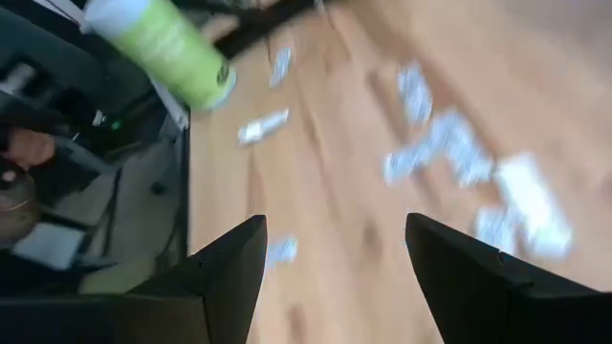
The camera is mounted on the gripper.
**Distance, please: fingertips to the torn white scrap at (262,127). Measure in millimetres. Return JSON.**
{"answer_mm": 382}

